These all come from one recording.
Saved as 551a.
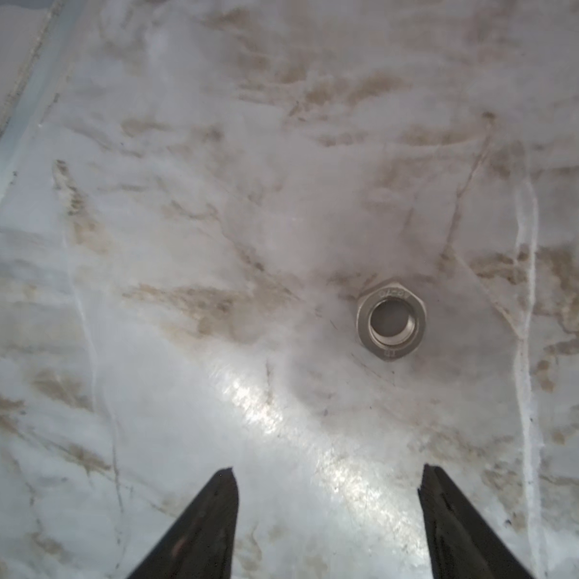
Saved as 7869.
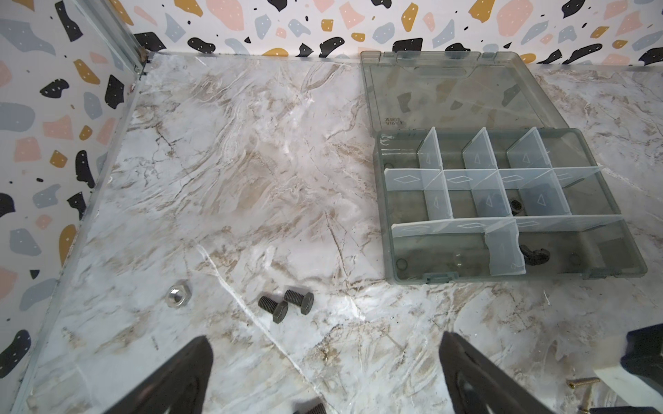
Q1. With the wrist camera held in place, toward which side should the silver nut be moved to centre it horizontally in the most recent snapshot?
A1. right

